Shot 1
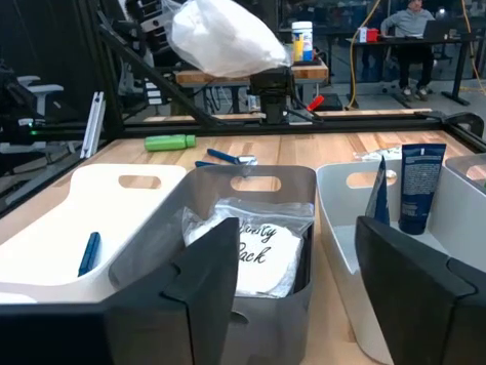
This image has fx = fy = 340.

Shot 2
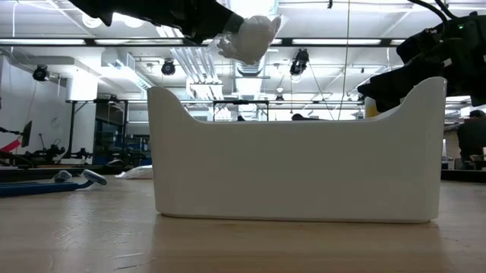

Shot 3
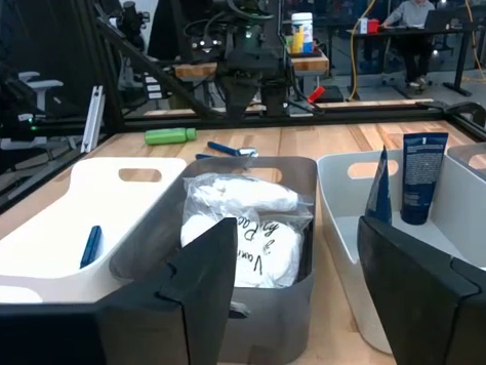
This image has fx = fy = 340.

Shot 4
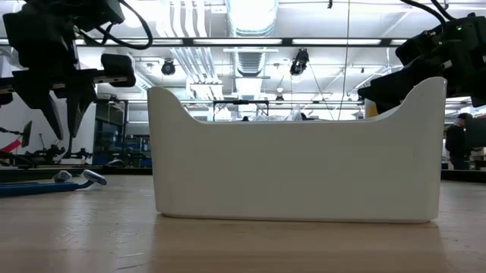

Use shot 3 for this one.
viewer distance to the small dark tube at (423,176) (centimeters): 35.2
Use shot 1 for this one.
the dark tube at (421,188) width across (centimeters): 3.5
